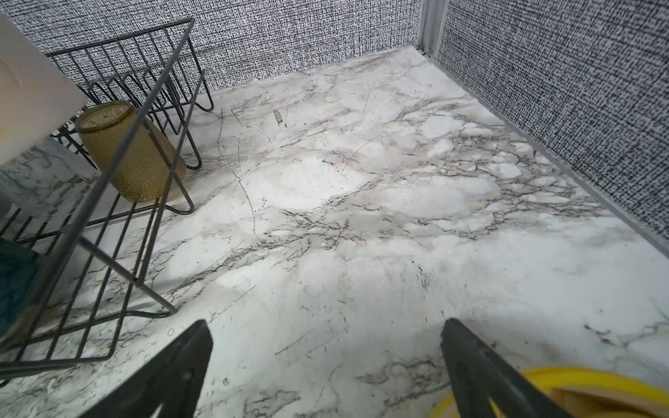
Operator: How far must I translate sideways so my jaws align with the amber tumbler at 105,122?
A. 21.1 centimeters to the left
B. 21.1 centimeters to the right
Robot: A. 21.1 centimeters to the left
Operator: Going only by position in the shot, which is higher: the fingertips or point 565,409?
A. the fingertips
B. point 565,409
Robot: A. the fingertips
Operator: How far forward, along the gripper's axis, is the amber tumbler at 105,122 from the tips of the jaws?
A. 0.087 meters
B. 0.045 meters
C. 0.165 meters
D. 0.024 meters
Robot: C. 0.165 meters
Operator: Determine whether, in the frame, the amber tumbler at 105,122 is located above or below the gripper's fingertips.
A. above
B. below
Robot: A. above
